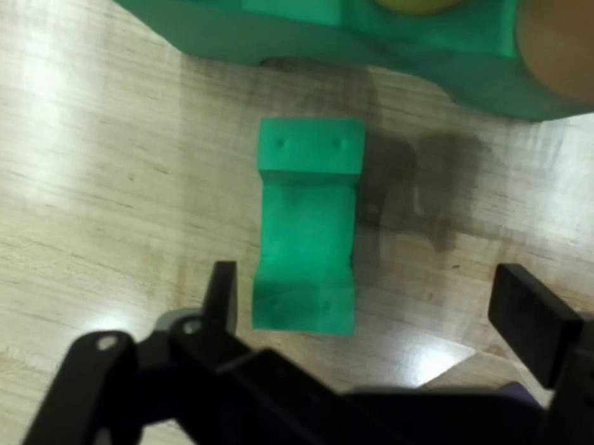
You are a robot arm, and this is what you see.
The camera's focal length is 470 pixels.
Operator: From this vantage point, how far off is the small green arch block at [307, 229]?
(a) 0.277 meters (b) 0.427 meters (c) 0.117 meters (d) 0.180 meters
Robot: d
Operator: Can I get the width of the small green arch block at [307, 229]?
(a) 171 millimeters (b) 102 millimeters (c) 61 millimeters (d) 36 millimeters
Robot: d
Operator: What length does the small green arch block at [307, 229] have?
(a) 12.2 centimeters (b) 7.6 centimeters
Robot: b
